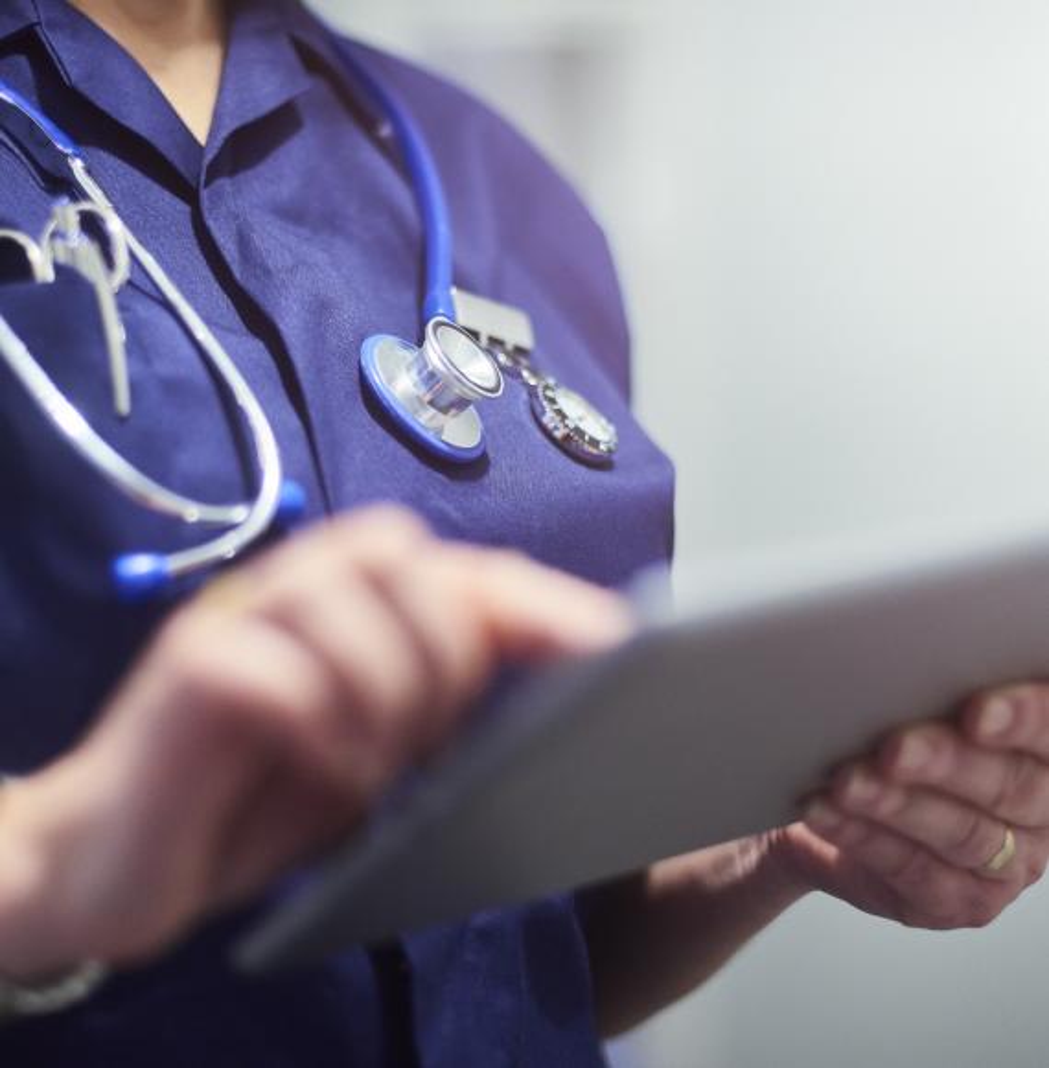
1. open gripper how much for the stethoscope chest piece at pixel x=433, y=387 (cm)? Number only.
4.5
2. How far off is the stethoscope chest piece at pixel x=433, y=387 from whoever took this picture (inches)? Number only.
20.4
